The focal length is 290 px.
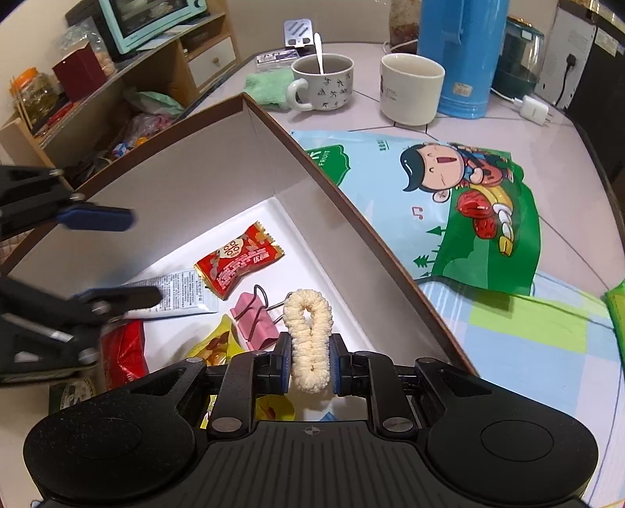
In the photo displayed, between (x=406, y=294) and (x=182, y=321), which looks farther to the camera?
(x=182, y=321)

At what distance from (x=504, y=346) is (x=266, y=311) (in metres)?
0.20

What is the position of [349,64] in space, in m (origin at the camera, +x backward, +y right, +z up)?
(-0.329, 0.052, 0.285)

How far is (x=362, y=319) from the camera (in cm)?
19.3

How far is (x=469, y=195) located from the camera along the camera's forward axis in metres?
0.19

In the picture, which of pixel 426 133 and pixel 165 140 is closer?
pixel 165 140

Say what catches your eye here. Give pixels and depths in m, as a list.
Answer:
- cream scrunchie [308, 340]: 0.138 m

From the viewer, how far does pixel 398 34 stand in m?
0.40

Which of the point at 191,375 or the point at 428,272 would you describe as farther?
the point at 428,272

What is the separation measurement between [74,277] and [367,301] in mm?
253

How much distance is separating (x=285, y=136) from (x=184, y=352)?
180 millimetres

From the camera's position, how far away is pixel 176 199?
214 mm

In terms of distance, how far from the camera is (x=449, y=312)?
8.65 inches

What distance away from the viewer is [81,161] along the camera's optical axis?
76.7 centimetres

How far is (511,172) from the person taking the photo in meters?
0.18

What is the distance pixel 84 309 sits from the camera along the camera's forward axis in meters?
0.10

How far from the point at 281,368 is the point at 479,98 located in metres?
0.45

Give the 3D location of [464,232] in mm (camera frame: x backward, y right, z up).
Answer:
(-193, 113, 28)
